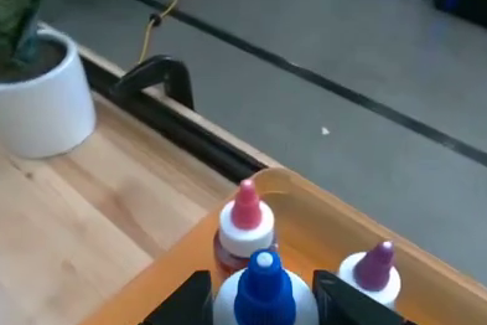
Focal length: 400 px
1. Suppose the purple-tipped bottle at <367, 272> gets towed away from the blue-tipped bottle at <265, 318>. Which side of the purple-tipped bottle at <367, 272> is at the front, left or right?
right
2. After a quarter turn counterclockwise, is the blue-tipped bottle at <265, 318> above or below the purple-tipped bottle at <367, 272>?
below
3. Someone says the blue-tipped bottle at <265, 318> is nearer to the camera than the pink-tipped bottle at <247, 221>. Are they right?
yes
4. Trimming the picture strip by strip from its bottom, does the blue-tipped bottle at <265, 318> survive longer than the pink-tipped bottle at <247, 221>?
no
